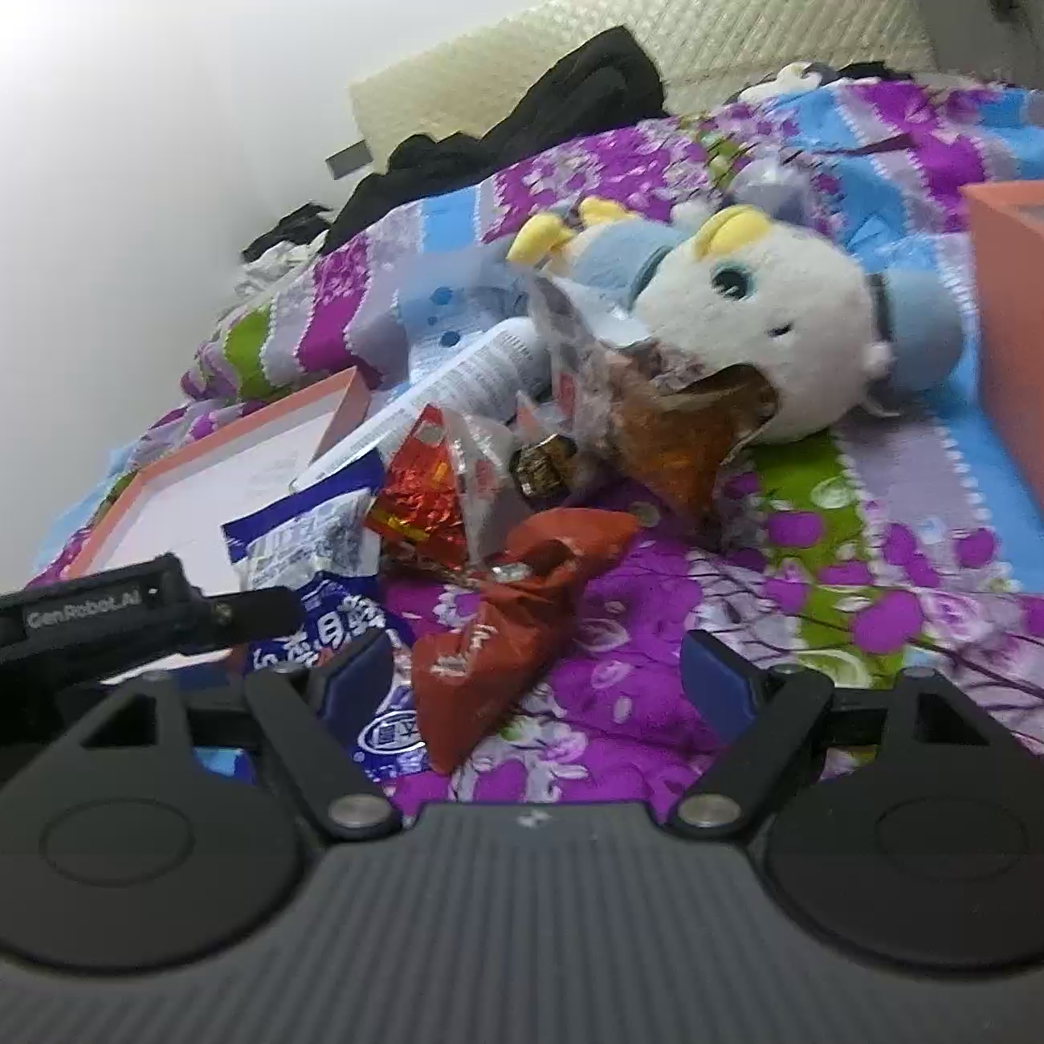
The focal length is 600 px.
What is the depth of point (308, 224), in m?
1.727
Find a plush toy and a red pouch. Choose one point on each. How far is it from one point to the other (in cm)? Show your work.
Plush toy: at (734, 284), depth ≈ 25.3 cm
Red pouch: at (471, 675), depth ≈ 21.1 cm
Gap in the image plane ≈ 20.0 cm
Depth gap = 25.3 - 21.1 = 4.2 cm
Total distance = √(gap in the image plane² + depth gap²) = √(20.0² + 4.2²) = 20.4 cm
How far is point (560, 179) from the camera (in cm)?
53.5
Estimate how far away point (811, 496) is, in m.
0.249
